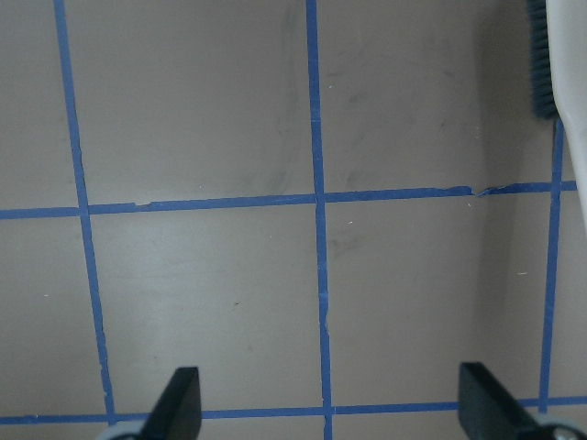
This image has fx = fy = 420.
Query: would 4 in of forward travel leave the gripper short of the white brush handle at (573, 49)
Reply YES or NO.
Result: YES
Query: Where's the white brush handle at (573, 49) relative to the claw, left or right? Tell me briefly.
Result: Compared with the jaws, the white brush handle at (573, 49) is off to the right.
